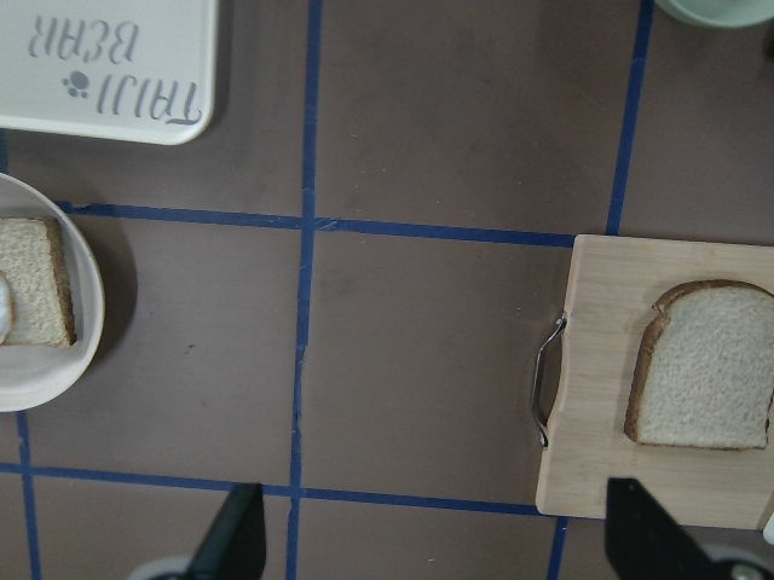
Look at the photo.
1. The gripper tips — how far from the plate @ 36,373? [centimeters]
44.3 cm.
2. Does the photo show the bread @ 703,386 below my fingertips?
No.
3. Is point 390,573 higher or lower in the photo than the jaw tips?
Lower.
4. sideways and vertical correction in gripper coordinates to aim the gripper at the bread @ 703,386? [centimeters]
Right: 23.1 cm and down: 4.2 cm.
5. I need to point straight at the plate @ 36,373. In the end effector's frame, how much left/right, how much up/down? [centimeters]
Left: 31.2 cm and down: 4.2 cm.
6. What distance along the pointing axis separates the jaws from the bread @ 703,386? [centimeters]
27.1 cm.
